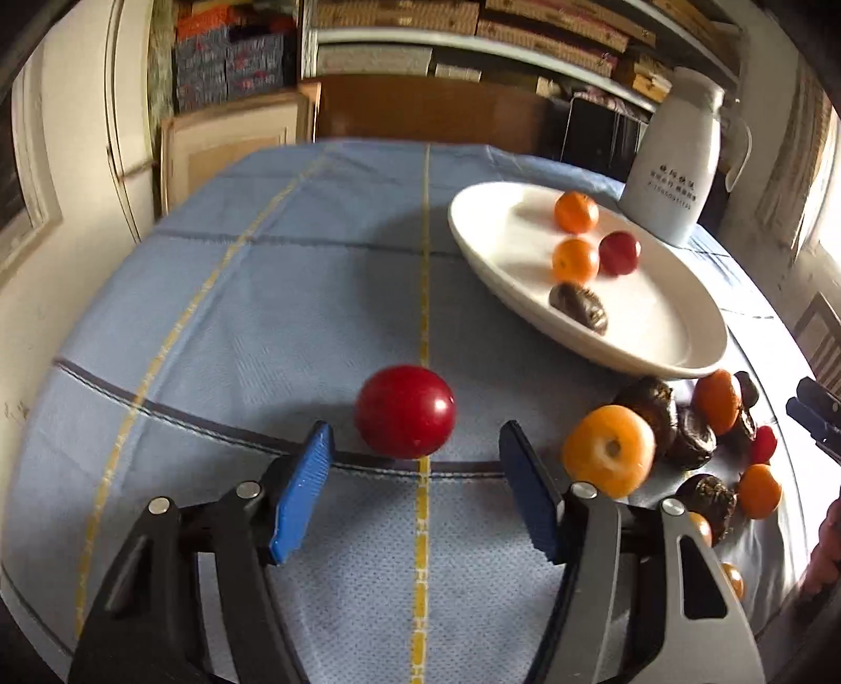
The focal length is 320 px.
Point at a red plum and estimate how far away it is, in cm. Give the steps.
Position in the image: (404, 412)
Opposite edges: (354, 409), (456, 414)
Span in the image = sqrt((456 - 354)^2 + (414 - 409)^2) = 102 px
Real span: about 3.9 cm
Depth = focal length * real span / span in the image = 320 * 3.9 / 102 = 12.2 cm
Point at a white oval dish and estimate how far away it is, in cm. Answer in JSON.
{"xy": [657, 346], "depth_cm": 18.8}
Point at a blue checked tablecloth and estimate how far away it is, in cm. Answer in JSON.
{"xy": [263, 316], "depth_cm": 18.2}
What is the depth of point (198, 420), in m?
0.13
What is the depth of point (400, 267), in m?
0.23
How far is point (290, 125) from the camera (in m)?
0.84
